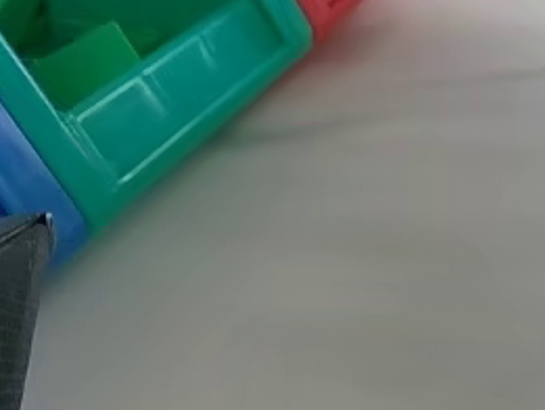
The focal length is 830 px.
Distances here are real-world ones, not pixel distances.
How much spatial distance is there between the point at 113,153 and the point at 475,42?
18.4 cm

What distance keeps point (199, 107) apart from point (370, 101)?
0.270 ft

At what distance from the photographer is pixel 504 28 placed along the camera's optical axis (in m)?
0.35

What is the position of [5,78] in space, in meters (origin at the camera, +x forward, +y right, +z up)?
(0.193, -0.063, 0.030)

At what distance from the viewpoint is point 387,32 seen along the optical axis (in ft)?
1.12

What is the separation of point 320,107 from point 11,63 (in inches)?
5.02

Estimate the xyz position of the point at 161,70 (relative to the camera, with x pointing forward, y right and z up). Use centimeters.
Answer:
(23.4, -3.1, 3.8)

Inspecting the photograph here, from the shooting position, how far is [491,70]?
322 millimetres

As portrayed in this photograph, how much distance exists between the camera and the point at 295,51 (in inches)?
10.70

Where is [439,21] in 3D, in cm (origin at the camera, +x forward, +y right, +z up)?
(34.9, 7.1, 7.8)

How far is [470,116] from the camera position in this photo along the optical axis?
29.5cm

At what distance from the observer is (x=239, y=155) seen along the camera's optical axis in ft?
0.89

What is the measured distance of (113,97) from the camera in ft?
0.72

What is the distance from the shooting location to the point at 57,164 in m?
0.20

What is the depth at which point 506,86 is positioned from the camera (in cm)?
31.2
